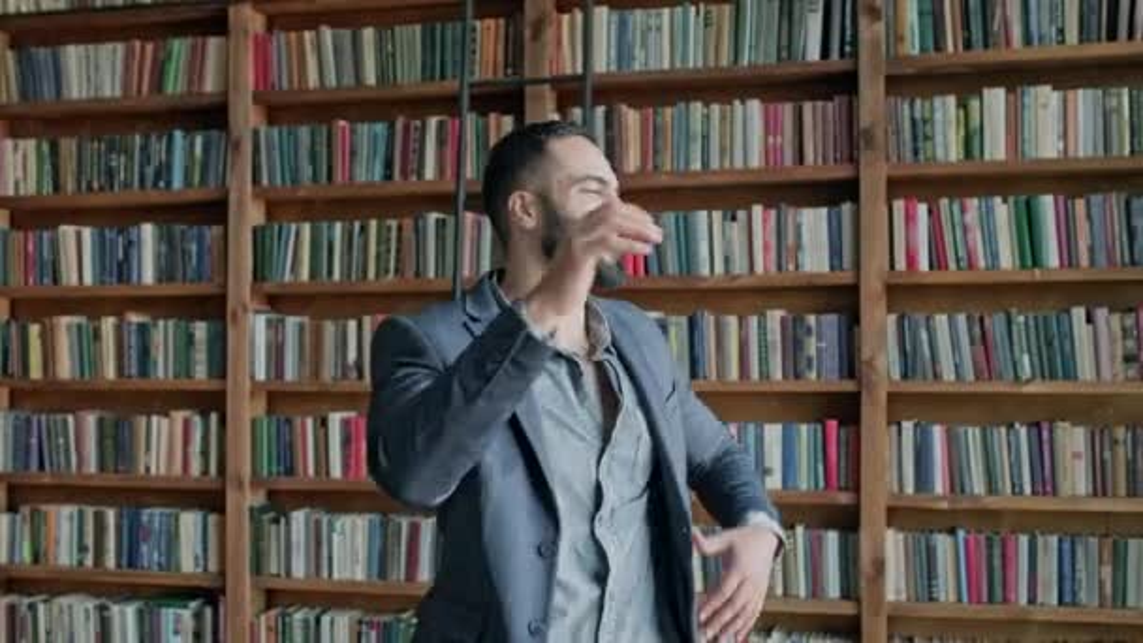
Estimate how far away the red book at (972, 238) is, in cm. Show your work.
Edges: (968, 198), (976, 270)
Real size ≈ 18.0 cm
Size in the image = sqrt((976 - 968)^2 + (270 - 198)^2) = 72 px
Focal length ≈ 1170 px
Distance = focal length * real size / size in the image = 1170 * 18.0 / 72 = 292.5 cm
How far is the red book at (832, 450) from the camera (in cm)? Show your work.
Edges: (831, 419), (831, 490)
Real size ≈ 18.4 cm
Size in the image = 490 - 419 = 71 px
Distance = focal length * real size / size in the image = 1170 * 18.4 / 71 = 303.2 cm
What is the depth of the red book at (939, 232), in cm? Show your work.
Edges: (931, 202), (944, 270)
Real size ≈ 17.4 cm
Size in the image = sqrt((944 - 931)^2 + (270 - 202)^2) = 69 px
Distance = focal length * real size / size in the image = 1170 * 17.4 / 69 = 295.0 cm
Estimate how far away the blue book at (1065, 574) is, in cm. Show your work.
Edges: (1066, 536), (1067, 604)
Real size ≈ 16.7 cm
Size in the image = sqrt((1067 - 1066)^2 + (604 - 536)^2) = 68 px
Distance = focal length * real size / size in the image = 1170 * 16.7 / 68 = 287.3 cm
